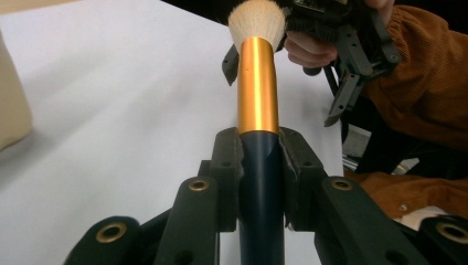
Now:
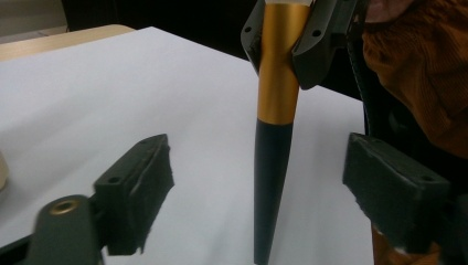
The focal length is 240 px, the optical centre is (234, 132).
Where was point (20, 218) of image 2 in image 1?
[51, 156]
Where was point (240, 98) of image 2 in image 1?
hidden
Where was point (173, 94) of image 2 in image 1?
[167, 57]
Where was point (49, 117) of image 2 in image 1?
[52, 74]
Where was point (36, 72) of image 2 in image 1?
[26, 29]
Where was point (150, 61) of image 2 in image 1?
[139, 24]
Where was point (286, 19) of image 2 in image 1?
moved
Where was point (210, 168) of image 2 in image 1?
[208, 121]
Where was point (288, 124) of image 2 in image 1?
moved
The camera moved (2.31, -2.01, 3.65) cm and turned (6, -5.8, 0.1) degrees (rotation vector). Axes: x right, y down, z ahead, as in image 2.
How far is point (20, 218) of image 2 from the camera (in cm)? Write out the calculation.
Same point in image 1: (51, 156)
Lens distortion: small
Without the rotation = (51, 156) rotated by (-6, 5.8, -0.1) degrees = (84, 180)
Parallax in x = 84 - 20 = 64 px
Pixels from centre = 84 - 234 = -150 px
Depth = (focal length · move right - pixels from centre · move ahead) / parallax = (240 · 2.31 - (-150) · 3.65) / 64 = (554.4 - (-547.5)) / 64 = 1101.9 / 64 = 17.2 cm
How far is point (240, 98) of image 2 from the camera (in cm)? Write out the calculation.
Same point in image 1: hidden, so can't triangulate
Depth ≈ 37.9 cm
